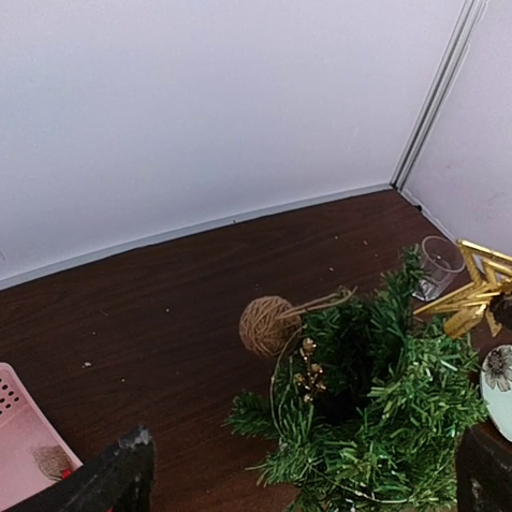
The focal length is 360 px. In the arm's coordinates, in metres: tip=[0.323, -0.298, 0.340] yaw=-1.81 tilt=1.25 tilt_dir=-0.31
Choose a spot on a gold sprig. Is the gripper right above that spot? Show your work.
Gold sprig: pixel (311, 367)
Spot straight below the gripper: below the image
Offset right in the image ≈ 0.029 m
Offset up in the image ≈ 0.096 m
Image right, in the arm's axes = (cos(yaw), sin(yaw)) = (cos(-1.81), sin(-1.81)) = (-0.237, -0.972)
Image up, in the arm's axes = (-sin(yaw), cos(yaw)) = (0.972, -0.237)
Move = offset right × image right + offset up × image up = 0.029 × (-0.237, -0.972) + 0.096 × (0.972, -0.237) = (0.086, -0.051) m
New position = tip + move = (0.323, -0.298) + (0.086, -0.051) = (0.409, -0.349) m
Length of the move = √(0.086² + (-0.051)²) = 0.100 m
Lined up (within 0.02 m)? 0.100 ≥ 0.02, so no
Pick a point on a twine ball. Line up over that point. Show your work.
Twine ball: pixel (266, 326)
Spot straight below the gripper: below the image
Offset right in the image ≈ -0.002 m
Offset up in the image ≈ 0.147 m
Image right, in the arm's axes = (cos(yaw), sin(yaw)) = (cos(-1.81), sin(-1.81)) = (-0.237, -0.972)
Image up, in the arm's axes = (-sin(yaw), cos(yaw)) = (0.972, -0.237)
Move = offset right × image right + offset up × image up = -0.002 × (-0.237, -0.972) + 0.147 × (0.972, -0.237) = (0.143, -0.033) m
New position = tip + move = (0.323, -0.298) + (0.143, -0.033) = (0.466, -0.331) m
Length of the move = √(0.143² + (-0.033)²) = 0.147 m
Lined up already (within 0.02 m)? 0.147 ≥ 0.02, so no
